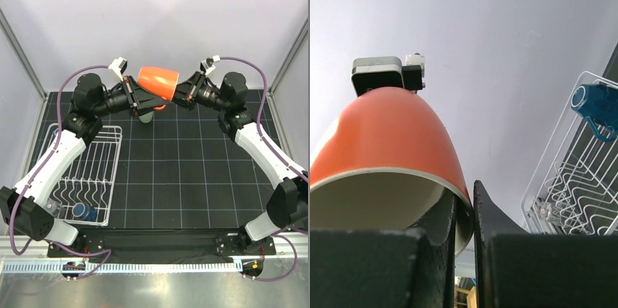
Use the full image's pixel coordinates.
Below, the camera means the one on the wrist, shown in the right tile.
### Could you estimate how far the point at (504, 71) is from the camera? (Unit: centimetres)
72.2 cm

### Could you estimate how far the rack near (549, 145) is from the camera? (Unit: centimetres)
81.5 cm

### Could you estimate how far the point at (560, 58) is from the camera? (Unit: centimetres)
71.3 cm

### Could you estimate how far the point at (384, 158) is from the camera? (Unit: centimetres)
10.0 cm

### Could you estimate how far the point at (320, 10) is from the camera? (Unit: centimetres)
64.2 cm

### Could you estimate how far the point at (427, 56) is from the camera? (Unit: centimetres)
69.7 cm

